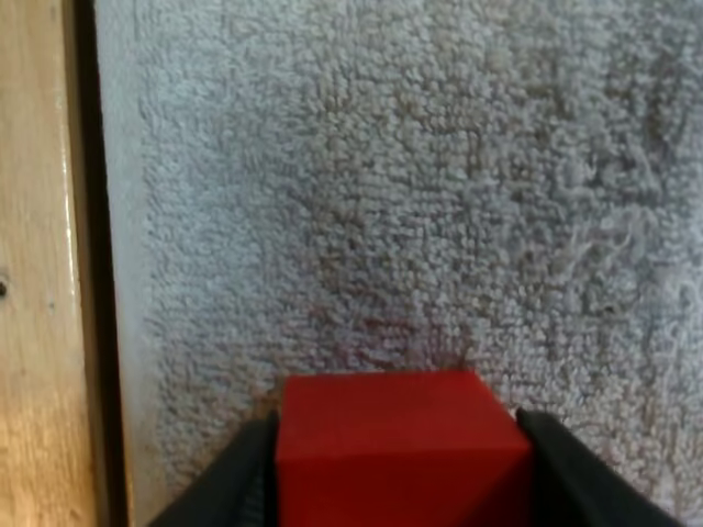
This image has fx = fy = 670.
**Question:** Taking depth into account, what's the distance between pixel (516, 89) and pixel (370, 119)? A rough figure will do.
**Answer:** 0.03 m

**Question:** Taking depth into account, what's the distance between pixel (560, 472) and pixel (146, 271)? A rough figure will do.
**Answer:** 0.08 m

**Question:** Taking depth into account, what's the distance between pixel (129, 82) and pixel (577, 404)? A rough figure will do.
**Answer:** 0.10 m

**Question:** Pixel (560, 472) vs pixel (370, 119): is the first one farther from the camera? Yes or no?
**Answer:** No

**Question:** Say the depth of pixel (129, 82). A rough figure will do.
**Answer:** 0.12 m

**Question:** distance camera pixel (527, 351)
A rough figure will do.
**Answer:** 0.13 m

**Question:** What's the depth of pixel (146, 271) in this frame? A rough figure will do.
**Answer:** 0.12 m

**Question:** Please tell me the depth of pixel (577, 404) as seen from the camera. A rough figure will do.
**Answer:** 0.13 m

